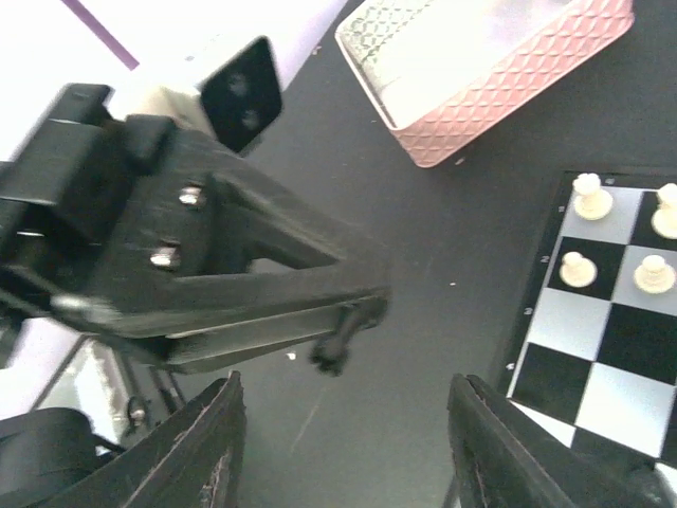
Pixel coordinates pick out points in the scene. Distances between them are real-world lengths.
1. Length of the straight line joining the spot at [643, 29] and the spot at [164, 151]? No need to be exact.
312 mm
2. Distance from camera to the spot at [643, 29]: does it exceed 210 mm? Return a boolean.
true
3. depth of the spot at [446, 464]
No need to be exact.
234 mm
